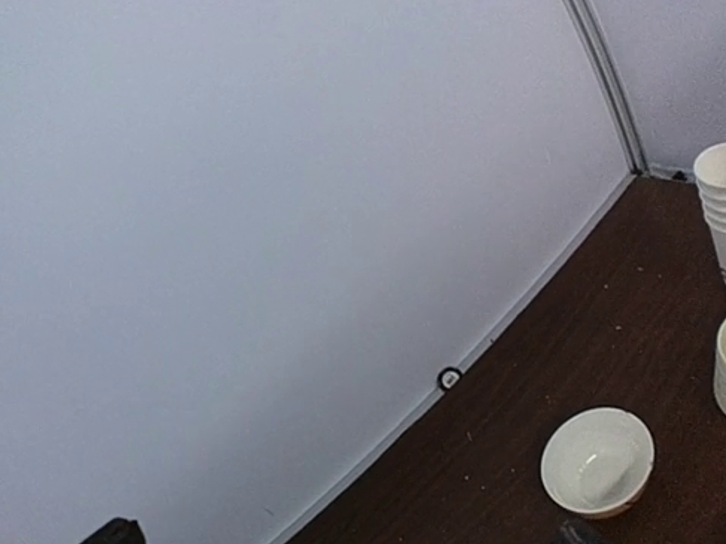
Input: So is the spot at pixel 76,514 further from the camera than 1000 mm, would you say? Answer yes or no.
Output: No.
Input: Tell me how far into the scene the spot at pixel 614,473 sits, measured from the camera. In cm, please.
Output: 45.3 cm.
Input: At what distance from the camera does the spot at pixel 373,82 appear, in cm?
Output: 59.6 cm.
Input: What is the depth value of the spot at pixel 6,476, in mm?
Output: 470 mm.
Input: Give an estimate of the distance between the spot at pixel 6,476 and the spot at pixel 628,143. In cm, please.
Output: 111.1 cm.
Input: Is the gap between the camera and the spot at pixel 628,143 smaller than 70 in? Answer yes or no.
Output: Yes.
